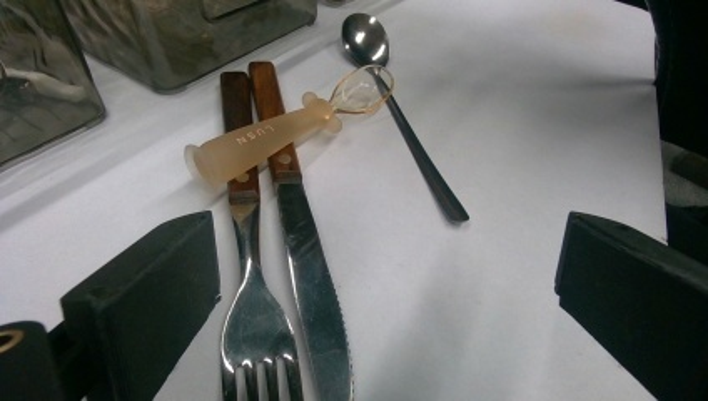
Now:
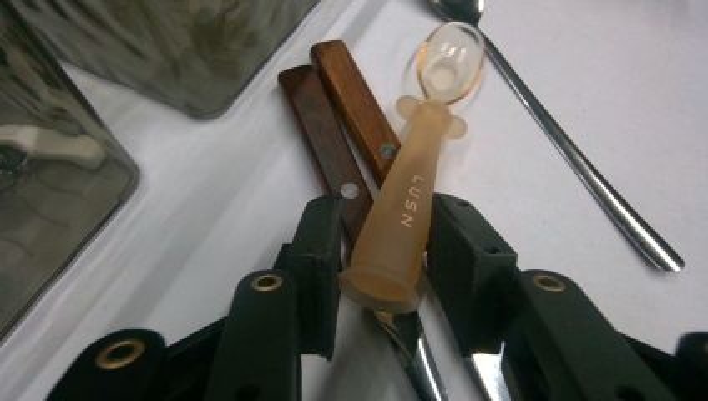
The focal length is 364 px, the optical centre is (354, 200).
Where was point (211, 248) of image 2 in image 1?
[137, 160]
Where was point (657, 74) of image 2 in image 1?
[503, 118]
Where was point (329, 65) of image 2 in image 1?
[256, 74]
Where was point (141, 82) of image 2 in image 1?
[126, 64]
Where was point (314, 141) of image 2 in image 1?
[228, 109]
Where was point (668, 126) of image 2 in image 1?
[499, 148]
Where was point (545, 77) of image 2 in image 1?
[417, 108]
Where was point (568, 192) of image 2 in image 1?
[405, 172]
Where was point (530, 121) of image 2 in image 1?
[395, 129]
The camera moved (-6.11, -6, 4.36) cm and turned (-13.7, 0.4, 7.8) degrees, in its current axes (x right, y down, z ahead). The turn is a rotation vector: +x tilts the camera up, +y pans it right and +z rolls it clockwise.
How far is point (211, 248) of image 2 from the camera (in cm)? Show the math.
Same point in image 1: (137, 160)
Lens distortion: small
With the camera's turn undone = (137, 160) rotated by (13.7, -0.4, -7.8) degrees = (114, 100)
Parallax in y = 100 - 248 = -148 px
Pixels from centre = 100 - 200 = -100 px
Depth = (focal length × move down - pixels from centre × move ahead) / parallax = (364 × (-6) - (-100) × 4.36) / (-148) = (-2184 - (-436)) / (-148) = -1748 / (-148) = 11.8 cm
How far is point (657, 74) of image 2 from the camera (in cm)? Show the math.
Same point in image 1: (503, 118)
Lens distortion: small
With the camera's turn undone = (503, 118) rotated by (13.7, -0.4, -7.8) degrees = (494, -2)
Parallax in x = 494 - 657 = -163 px
Pixels from centre = 494 - 354 = 140 px
Depth = (focal length × move right - pixels from centre × move ahead) / parallax = (364 × (-6.11) - 140 × 4.36) / (-163) = (-2224.04 - 610.4) / (-163) = -2834.44 / (-163) = 17.4 cm
